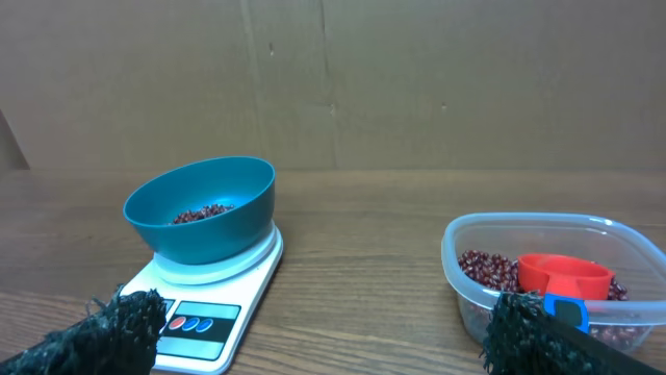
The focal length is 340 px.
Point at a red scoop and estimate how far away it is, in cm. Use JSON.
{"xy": [560, 275], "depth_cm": 25.5}
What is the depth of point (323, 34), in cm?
55.8
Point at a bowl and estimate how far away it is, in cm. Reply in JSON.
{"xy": [232, 180], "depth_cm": 46.0}
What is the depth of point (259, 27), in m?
0.577
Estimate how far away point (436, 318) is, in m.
0.312
